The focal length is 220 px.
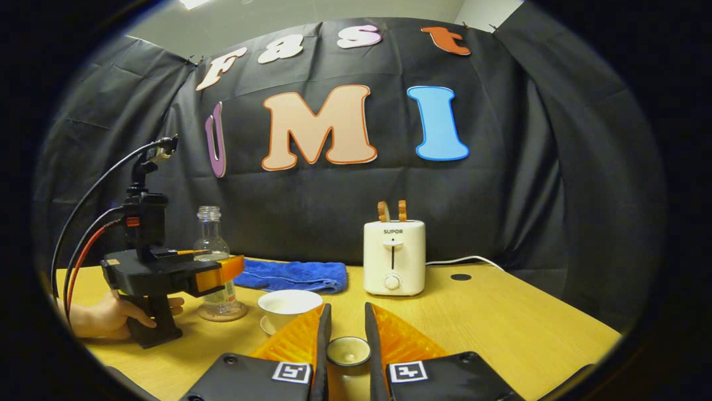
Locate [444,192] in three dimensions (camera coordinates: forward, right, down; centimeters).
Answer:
(58.1, 25.9, -2.8)

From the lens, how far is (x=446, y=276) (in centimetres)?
49.3

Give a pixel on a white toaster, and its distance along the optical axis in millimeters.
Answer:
(394, 258), 385 millimeters

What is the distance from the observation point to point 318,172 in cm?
64.1

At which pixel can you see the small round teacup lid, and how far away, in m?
[349, 352], 0.091 m

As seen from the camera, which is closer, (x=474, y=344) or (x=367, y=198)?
(x=474, y=344)

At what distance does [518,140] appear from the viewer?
52.6cm

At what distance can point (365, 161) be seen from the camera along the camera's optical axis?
62.1 centimetres

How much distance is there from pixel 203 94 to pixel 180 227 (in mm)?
780

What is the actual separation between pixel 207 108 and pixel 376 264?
104.9cm

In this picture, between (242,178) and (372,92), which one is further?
(242,178)

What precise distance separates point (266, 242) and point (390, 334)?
27.96 inches

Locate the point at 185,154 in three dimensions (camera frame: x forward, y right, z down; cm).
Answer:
(75.7, -81.9, -27.4)

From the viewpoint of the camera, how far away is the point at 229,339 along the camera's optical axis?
19.4cm

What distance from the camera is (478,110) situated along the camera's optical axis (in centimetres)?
55.8

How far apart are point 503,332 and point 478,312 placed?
0.262ft

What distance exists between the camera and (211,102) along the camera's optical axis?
2.420ft

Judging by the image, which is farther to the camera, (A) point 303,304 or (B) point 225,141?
(B) point 225,141

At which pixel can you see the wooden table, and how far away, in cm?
(509, 328), 19.1 cm

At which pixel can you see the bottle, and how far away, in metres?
(210, 235), 0.271 metres

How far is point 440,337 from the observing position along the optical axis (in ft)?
0.707

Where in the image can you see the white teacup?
[289,301]

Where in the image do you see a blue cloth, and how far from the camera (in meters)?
(293,276), 0.461 meters
